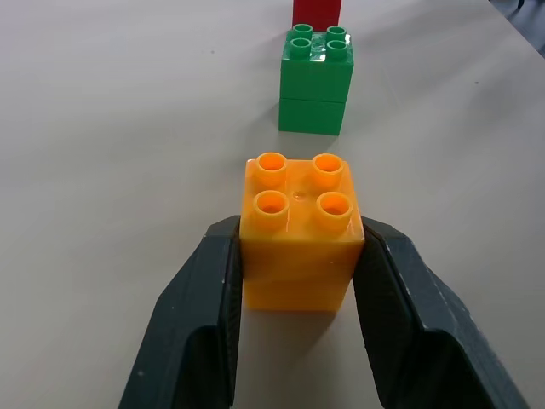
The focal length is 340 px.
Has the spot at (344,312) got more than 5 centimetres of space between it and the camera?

yes

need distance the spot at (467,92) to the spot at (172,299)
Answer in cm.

20.1

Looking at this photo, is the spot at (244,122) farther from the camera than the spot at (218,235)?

yes

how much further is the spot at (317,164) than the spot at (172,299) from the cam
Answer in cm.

3.2

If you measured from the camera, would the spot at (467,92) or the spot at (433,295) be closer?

spot at (433,295)

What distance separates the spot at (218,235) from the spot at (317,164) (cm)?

3.5

